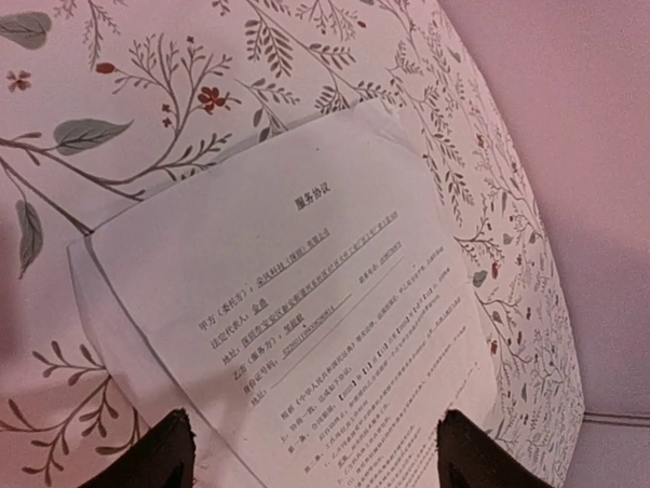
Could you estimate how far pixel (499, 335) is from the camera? Roughly 33 cm
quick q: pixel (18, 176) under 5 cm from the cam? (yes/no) No
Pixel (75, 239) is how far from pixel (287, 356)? Roughly 11 cm
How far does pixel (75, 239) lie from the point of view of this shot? Roughly 11 cm
